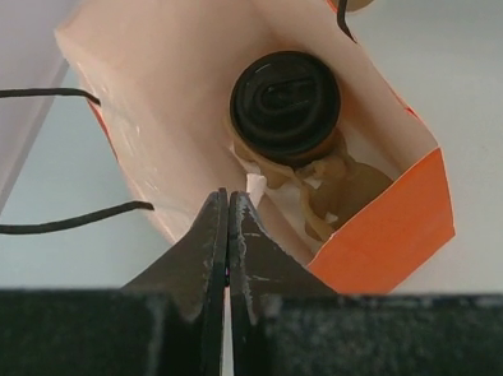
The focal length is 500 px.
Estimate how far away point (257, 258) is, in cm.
9.3
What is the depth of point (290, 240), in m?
0.458
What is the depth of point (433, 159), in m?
0.204
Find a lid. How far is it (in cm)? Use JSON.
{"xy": [285, 105], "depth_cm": 39.3}
